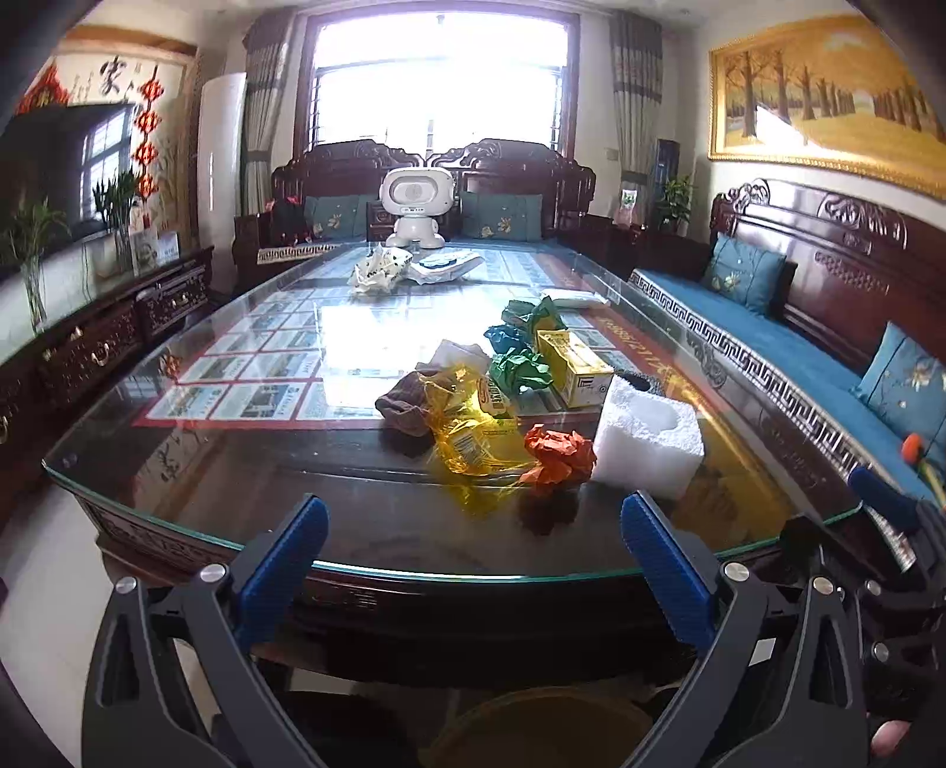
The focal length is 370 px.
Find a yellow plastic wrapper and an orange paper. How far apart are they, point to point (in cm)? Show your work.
Yellow plastic wrapper: at (480, 443), depth: about 26.2 cm
Orange paper: at (566, 457), depth: about 24.4 cm
Difference across the image: about 5.9 cm
Depth difference = 26.2 - 24.4 = 1.8 cm
Straight-line distance = sqrt(difference across the image^2 + depth difference^2) = sqrt(5.9^2 + 1.8^2) = 6.2 cm
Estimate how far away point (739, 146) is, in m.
1.298
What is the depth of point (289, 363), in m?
0.415
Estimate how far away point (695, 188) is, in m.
1.779
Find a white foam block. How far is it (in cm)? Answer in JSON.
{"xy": [648, 441], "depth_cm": 24.2}
